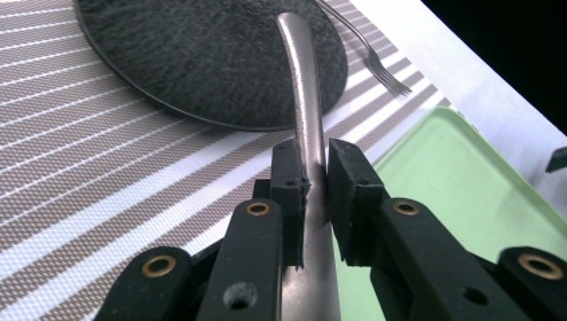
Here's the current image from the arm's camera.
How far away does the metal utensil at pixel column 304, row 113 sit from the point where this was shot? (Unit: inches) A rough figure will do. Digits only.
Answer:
4
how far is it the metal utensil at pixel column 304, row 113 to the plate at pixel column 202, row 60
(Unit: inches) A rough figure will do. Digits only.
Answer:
5
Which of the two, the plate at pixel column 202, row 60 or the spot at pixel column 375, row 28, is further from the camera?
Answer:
spot at pixel column 375, row 28
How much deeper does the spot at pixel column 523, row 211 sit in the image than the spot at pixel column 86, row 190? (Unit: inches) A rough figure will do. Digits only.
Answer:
5
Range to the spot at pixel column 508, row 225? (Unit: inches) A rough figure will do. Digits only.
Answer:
11
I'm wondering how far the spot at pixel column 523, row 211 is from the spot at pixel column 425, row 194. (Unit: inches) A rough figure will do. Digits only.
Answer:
5
